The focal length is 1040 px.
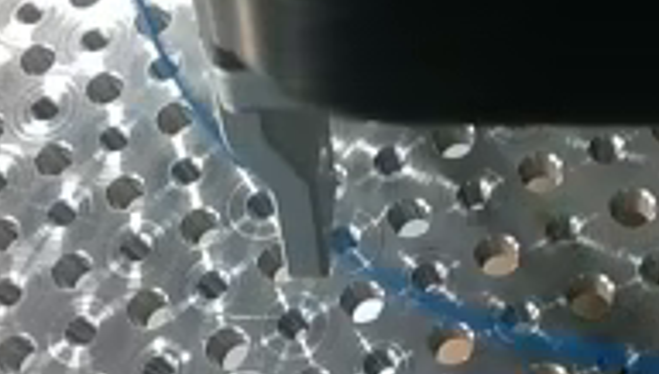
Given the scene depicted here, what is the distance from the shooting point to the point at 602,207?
0.199 metres

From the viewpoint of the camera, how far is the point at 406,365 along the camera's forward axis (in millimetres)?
195

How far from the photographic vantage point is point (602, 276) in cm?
19.3

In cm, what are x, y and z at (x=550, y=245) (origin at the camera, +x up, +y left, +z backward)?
(-1.1, -4.3, -19.8)

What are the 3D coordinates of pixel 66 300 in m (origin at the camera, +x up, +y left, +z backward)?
(-0.023, 0.053, -0.219)

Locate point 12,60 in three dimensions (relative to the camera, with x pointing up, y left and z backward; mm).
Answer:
(29, 73, -252)

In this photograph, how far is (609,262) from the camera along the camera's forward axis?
0.194 metres

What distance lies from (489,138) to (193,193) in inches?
2.49

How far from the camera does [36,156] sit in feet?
0.780

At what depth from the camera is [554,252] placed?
197 millimetres

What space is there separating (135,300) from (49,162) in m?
0.041

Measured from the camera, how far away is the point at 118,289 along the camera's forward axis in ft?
0.713

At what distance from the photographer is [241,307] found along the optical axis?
20.9 centimetres

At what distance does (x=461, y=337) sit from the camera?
19.6 cm
